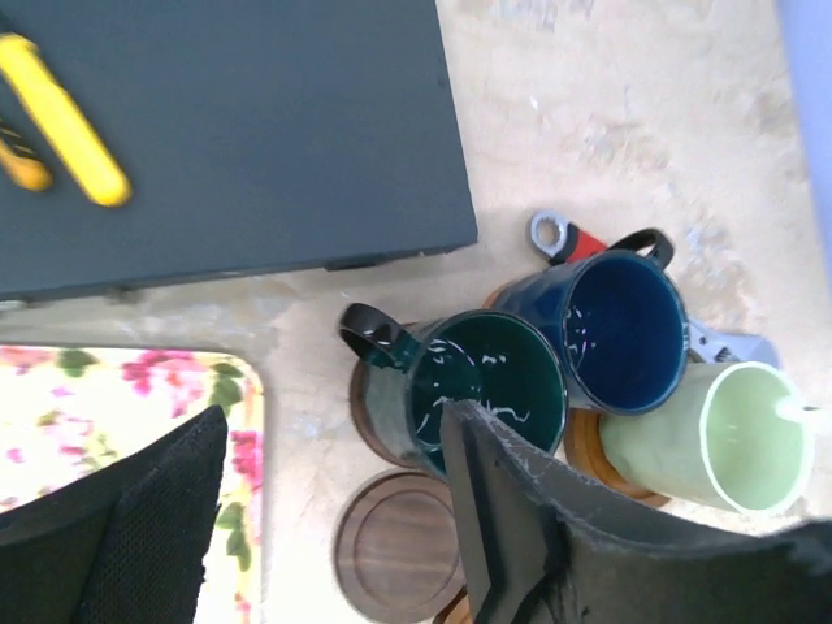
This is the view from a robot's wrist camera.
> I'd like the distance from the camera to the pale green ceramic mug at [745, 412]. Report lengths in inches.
14.0 inches
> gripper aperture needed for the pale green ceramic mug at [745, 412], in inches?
3.1 inches
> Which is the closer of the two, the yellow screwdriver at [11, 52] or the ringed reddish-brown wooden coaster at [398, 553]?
the yellow screwdriver
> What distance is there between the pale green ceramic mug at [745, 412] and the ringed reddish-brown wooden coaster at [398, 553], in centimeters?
23.8 centimeters
